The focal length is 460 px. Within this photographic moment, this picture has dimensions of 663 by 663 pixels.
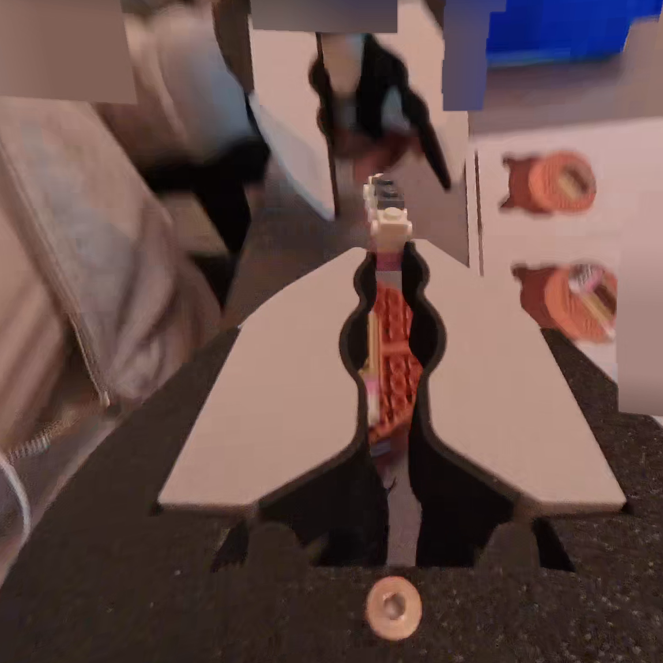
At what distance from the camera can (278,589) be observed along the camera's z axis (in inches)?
2.17

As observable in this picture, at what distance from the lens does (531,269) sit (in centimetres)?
25.7

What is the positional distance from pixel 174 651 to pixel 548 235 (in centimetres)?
27.6

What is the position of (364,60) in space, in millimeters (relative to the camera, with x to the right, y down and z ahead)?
(16, -126, 202)

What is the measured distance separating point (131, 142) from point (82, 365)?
0.193 meters

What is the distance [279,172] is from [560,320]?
241 mm

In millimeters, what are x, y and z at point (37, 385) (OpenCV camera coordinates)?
(-126, 21, 230)

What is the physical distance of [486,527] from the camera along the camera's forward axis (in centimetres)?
6.9

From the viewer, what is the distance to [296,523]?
0.072 metres

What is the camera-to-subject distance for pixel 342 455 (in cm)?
7.2

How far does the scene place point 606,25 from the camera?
291 mm

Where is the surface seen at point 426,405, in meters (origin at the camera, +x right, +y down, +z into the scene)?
(0.017, 0.012, 0.078)

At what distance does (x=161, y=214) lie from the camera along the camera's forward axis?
31.5cm

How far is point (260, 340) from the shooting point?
0.095 metres

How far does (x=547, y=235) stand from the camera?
0.265m
